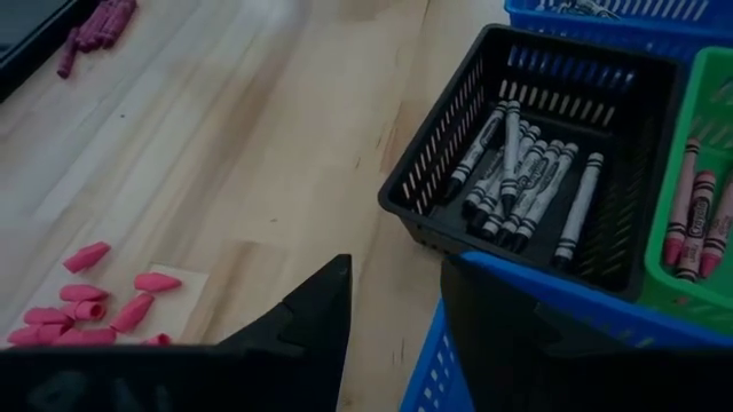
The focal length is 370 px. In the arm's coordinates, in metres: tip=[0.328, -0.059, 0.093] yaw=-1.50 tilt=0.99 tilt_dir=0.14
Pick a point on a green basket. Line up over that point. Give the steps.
Green basket: at (699, 302)
Where the gripper would land: (408, 361)
Gap right in the picture ≈ 0.108 m
Gap up in the picture ≈ 0.003 m
Picture right, in the arm's axes = (cos(yaw), sin(yaw)) = (cos(-1.50), sin(-1.50)) = (0.071, -0.997)
Picture up, in the arm's axes = (-sin(yaw), cos(yaw)) = (0.997, 0.071)
Move = gap right · picture right + gap up · picture up = 0.108 · (0.071, -0.997) + 0.003 · (0.997, 0.071) = (0.011, -0.107) m
New position = tip + move = (0.328, -0.059) + (0.011, -0.107) = (0.339, -0.166) m
Distance to move = √(0.011² + (-0.107)²) = 0.108 m
Lined up already (within 0.02 m)? 0.108 ≥ 0.02, so no
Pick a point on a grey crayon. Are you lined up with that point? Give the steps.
Grey crayon: at (533, 218)
Where the gripper would land: (408, 361)
Gap right in the picture ≈ 0.075 m
Gap up in the picture ≈ 0.072 m
Picture right, in the arm's axes = (cos(yaw), sin(yaw)) = (cos(-1.50), sin(-1.50)) = (0.071, -0.997)
Picture up, in the arm's axes = (-sin(yaw), cos(yaw)) = (0.997, 0.071)
Move = gap right · picture right + gap up · picture up = 0.075 · (0.071, -0.997) + 0.072 · (0.997, 0.071) = (0.077, -0.070) m
New position = tip + move = (0.328, -0.059) + (0.077, -0.070) = (0.405, -0.129) m
Distance to move = √(0.077² + (-0.070)²) = 0.104 m
Lined up (within 0.02 m)? 0.104 ≥ 0.02, so no
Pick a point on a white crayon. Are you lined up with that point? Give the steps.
White crayon: at (589, 181)
Where the gripper would land: (408, 361)
Gap right in the picture ≈ 0.112 m
Gap up in the picture ≈ 0.093 m
Picture right, in the arm's axes = (cos(yaw), sin(yaw)) = (cos(-1.50), sin(-1.50)) = (0.071, -0.997)
Picture up, in the arm's axes = (-sin(yaw), cos(yaw)) = (0.997, 0.071)
Move = gap right · picture right + gap up · picture up = 0.112 · (0.071, -0.997) + 0.093 · (0.997, 0.071) = (0.101, -0.105) m
New position = tip + move = (0.328, -0.059) + (0.101, -0.105) = (0.429, -0.164) m
Distance to move = √(0.101² + (-0.105)²) = 0.146 m
Lined up (within 0.02 m)? 0.146 ≥ 0.02, so no
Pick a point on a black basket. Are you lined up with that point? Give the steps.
Black basket: at (599, 93)
Where the gripper would land: (408, 361)
Gap right in the picture ≈ 0.130 m
Gap up in the picture ≈ 0.146 m
Picture right, in the arm's axes = (cos(yaw), sin(yaw)) = (cos(-1.50), sin(-1.50)) = (0.071, -0.997)
Picture up, in the arm's axes = (-sin(yaw), cos(yaw)) = (0.997, 0.071)
Move = gap right · picture right + gap up · picture up = 0.130 · (0.071, -0.997) + 0.146 · (0.997, 0.071) = (0.155, -0.119) m
New position = tip + move = (0.328, -0.059) + (0.155, -0.119) = (0.483, -0.178) m
Distance to move = √(0.155² + (-0.119)²) = 0.195 m
Lined up (within 0.02 m)? 0.195 ≥ 0.02, so no
